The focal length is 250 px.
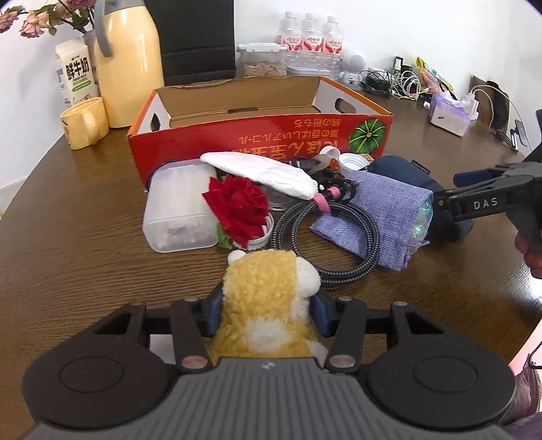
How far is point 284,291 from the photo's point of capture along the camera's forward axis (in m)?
0.11

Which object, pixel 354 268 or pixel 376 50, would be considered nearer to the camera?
pixel 354 268

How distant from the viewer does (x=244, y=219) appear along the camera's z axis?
185mm

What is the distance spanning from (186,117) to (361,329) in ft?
1.53

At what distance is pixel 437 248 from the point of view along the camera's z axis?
218 millimetres

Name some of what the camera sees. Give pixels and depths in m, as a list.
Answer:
- yellow plush toy [268,298]: 0.112 m

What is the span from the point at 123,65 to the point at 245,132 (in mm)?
321

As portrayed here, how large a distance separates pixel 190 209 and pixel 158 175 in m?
0.06

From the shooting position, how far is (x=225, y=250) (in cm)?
21.3

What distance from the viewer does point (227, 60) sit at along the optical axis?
0.50 metres

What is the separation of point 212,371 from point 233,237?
133 mm

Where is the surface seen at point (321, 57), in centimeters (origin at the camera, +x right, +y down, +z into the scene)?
(14.8, -47.8, 59.5)

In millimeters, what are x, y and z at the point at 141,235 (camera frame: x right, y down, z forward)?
(-123, 10, 222)

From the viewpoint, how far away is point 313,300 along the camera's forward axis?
0.379 ft

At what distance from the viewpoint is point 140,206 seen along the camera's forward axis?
9.94 inches

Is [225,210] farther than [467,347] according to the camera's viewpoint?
Yes

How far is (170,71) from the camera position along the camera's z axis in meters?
0.49

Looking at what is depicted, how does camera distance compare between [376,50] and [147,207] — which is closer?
[147,207]
